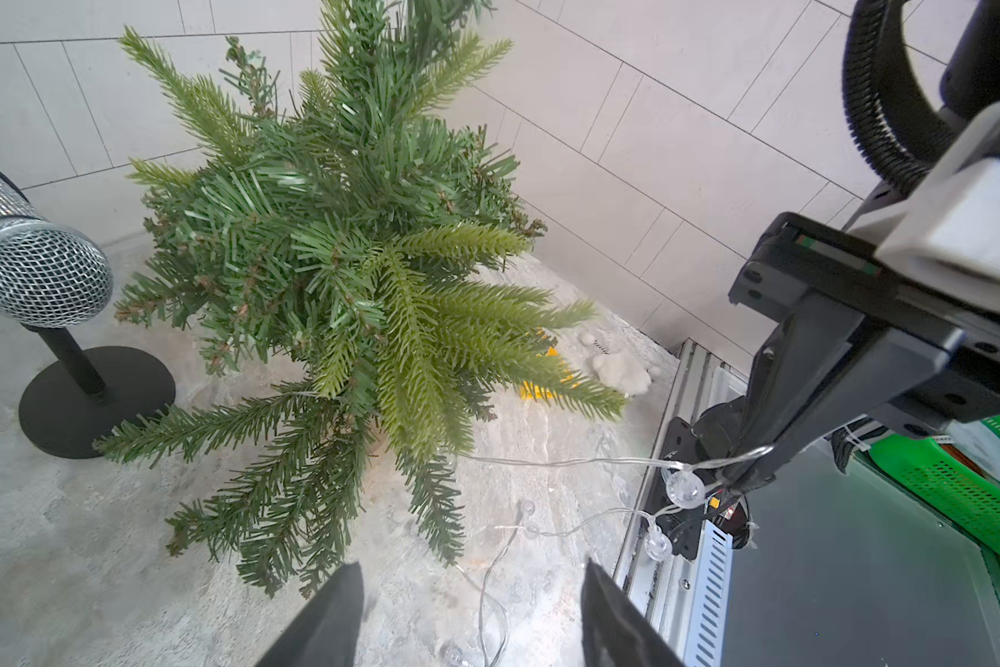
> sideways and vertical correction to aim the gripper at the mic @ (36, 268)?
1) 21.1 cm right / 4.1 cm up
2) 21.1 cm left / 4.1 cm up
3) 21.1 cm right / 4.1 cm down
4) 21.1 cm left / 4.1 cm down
2)
